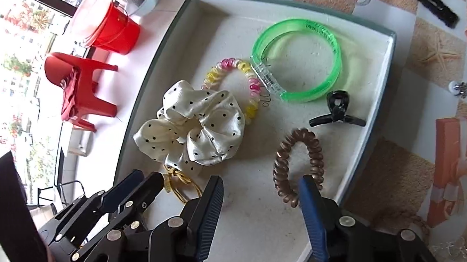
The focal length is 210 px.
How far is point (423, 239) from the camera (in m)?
0.122
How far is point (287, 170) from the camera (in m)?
0.160
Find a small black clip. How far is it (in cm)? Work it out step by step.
Position in the image: (338, 100)
Endpoints: (337, 90), (337, 121)
Size in the image = 121 - 90 = 31 px
Real size: about 2.2 cm
Depth = focal length * real size / size in the image = 210 * 2.2 / 31 = 14.9 cm
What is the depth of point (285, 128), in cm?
17.4
